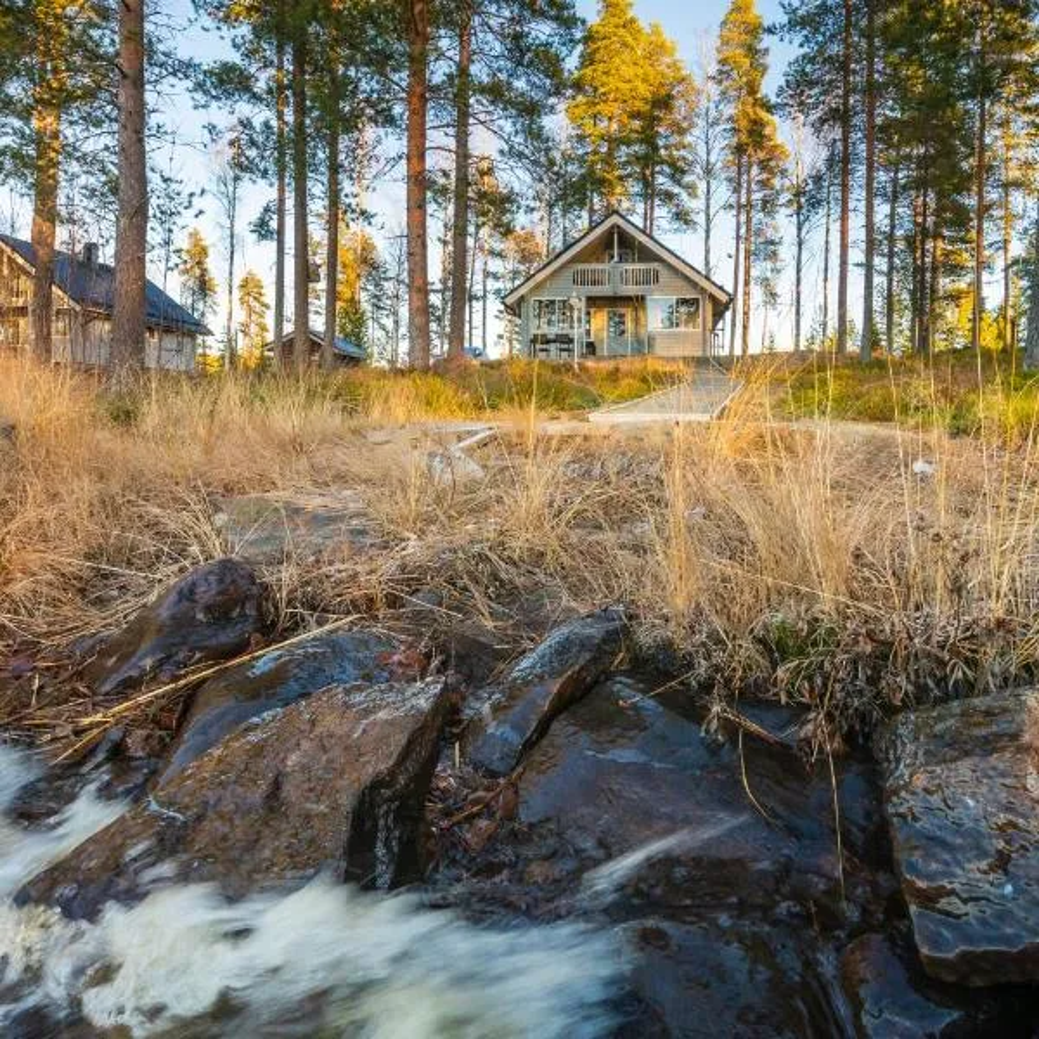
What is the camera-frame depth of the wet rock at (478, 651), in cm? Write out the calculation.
Edges: (448, 631), (495, 674)
Actual size across the line of sight ~ 24.8 cm
Size in the image = sqrt((495 - 448)**2 + (674 - 631)**2) = 64 px
Focal length ~ 800 px
Depth = focal length * actual size / size in the image = 800 * 24.8 / 64 = 310.0 cm
